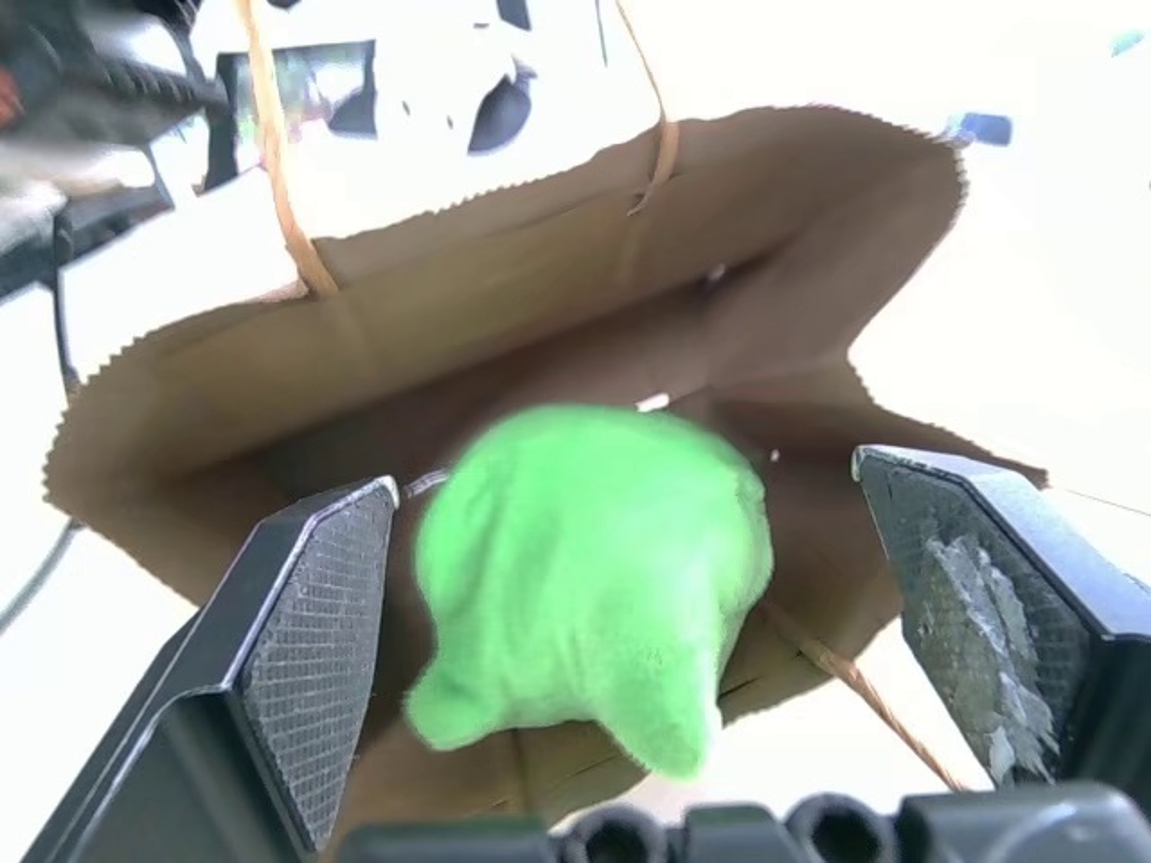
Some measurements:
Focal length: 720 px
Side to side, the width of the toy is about 7.9 cm.
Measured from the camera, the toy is 15.0 cm away.
